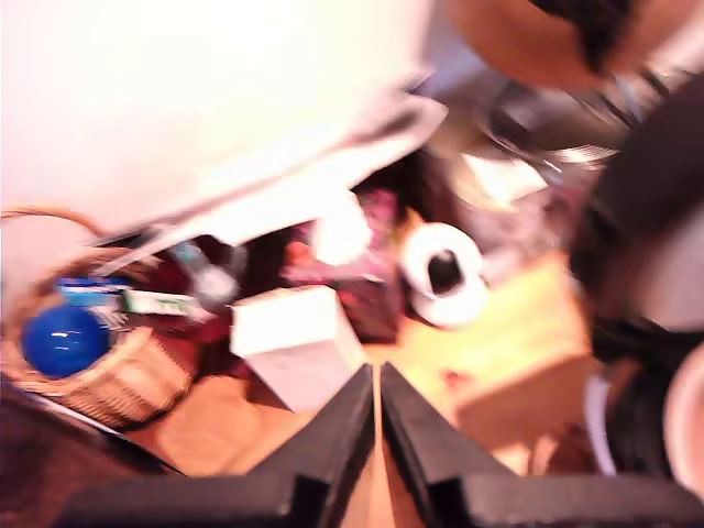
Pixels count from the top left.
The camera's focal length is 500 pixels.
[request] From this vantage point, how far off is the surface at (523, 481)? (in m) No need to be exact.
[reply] Approximately 0.06 m.
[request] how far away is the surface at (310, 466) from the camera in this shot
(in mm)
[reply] Approximately 82 mm.
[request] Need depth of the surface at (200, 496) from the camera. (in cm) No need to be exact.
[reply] Approximately 6 cm.
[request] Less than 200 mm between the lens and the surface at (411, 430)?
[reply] Yes.
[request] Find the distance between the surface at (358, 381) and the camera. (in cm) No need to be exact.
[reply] Approximately 12 cm.
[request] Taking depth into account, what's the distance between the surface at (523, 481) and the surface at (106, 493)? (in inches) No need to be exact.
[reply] Approximately 2 in.
